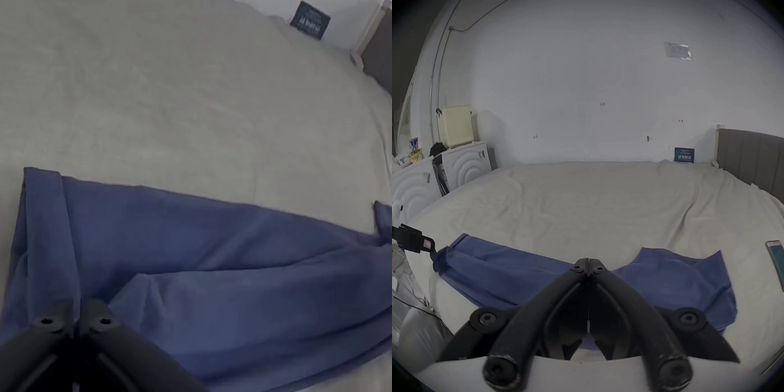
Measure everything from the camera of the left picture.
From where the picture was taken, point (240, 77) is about forty-nine centimetres away.
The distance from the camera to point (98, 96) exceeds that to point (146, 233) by eight centimetres.
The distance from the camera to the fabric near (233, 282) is twenty-three centimetres.
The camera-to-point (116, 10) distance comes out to forty-six centimetres.
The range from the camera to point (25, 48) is twenty-nine centimetres.
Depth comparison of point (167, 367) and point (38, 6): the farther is point (38, 6).
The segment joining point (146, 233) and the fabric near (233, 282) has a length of seven centimetres.
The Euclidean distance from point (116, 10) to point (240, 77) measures twenty-three centimetres.
